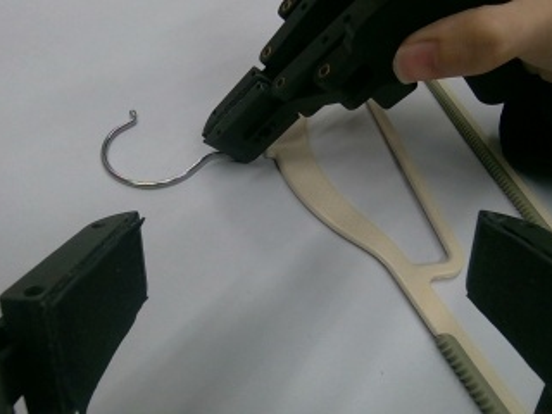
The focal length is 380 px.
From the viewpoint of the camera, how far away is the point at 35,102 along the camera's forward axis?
0.19 metres

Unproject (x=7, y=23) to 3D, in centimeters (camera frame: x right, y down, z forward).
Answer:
(-16.8, -11.5, 22.9)

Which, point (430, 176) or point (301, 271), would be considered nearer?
point (301, 271)

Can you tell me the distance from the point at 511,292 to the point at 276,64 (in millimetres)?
129

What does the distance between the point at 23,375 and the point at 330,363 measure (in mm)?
96

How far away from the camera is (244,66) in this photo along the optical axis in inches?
9.17

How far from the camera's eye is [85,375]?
6.6 centimetres

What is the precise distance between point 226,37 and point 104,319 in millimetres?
226

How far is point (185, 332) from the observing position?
5.09 inches

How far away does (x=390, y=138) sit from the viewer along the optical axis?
20.5 centimetres

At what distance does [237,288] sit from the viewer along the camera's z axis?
142 millimetres

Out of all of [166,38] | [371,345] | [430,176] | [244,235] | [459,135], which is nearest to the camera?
[371,345]

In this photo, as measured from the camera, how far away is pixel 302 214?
6.63 inches

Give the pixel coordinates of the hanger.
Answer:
(371, 226)

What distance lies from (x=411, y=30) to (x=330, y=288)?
97mm

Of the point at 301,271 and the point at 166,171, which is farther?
the point at 166,171

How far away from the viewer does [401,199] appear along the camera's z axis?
0.598 feet

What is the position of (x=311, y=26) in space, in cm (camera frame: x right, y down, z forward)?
(1.5, -7.6, 15.7)
